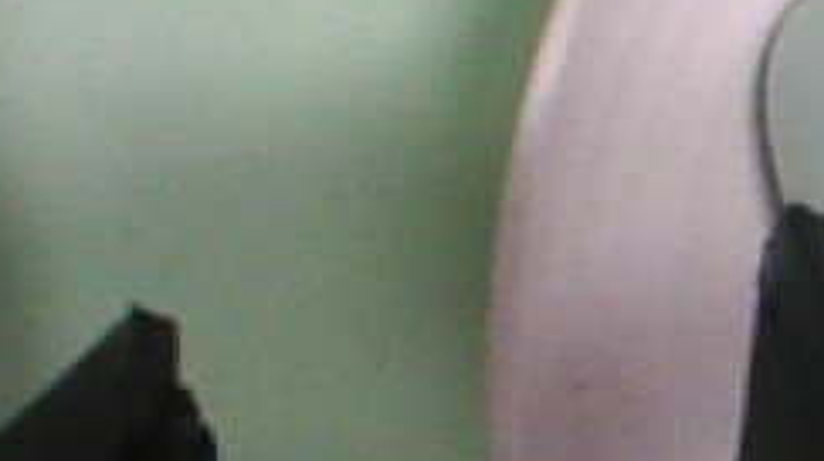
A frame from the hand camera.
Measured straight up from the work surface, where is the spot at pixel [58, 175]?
Its height is 0.0 centimeters.
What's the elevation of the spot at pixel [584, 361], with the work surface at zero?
Its height is 2.2 centimeters.
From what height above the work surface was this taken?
It's 19.5 centimeters up.
